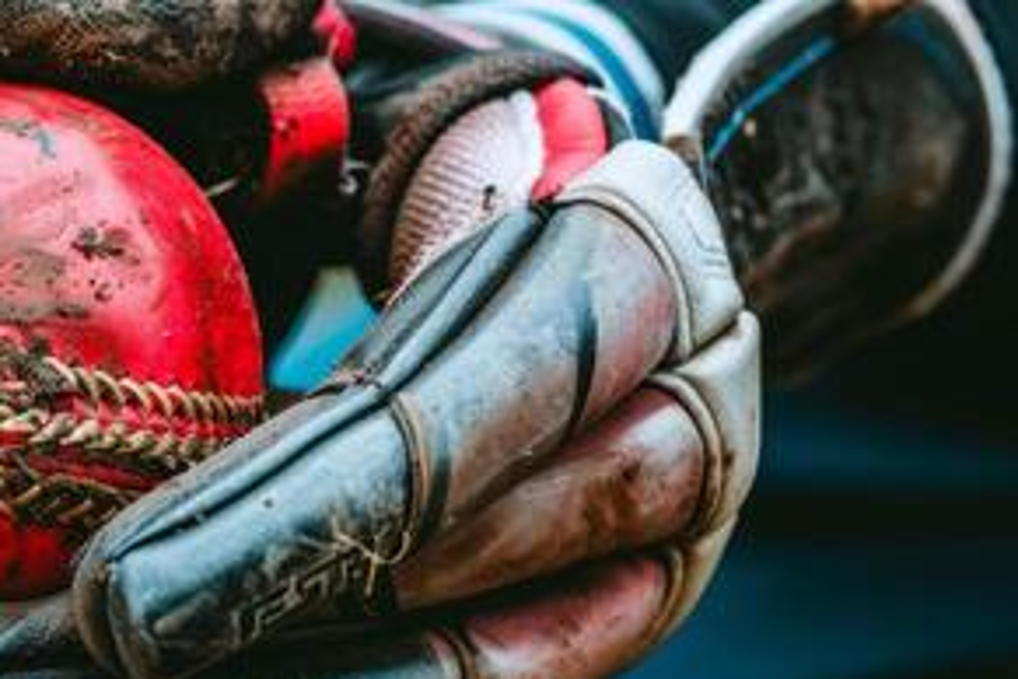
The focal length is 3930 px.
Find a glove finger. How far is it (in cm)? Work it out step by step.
Position in the image: (379, 446)
Opposite edges: (92, 649), (652, 257)
Size in the image = sqrt((652 - 92)**2 + (649 - 257)**2) = 684 px
Actual size ~ 7.9 cm
Depth = focal length * actual size / size in the image = 3930 * 7.9 / 684 = 45.4 cm
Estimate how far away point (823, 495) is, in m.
0.64
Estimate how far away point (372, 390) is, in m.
0.46
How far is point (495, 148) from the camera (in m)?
0.54
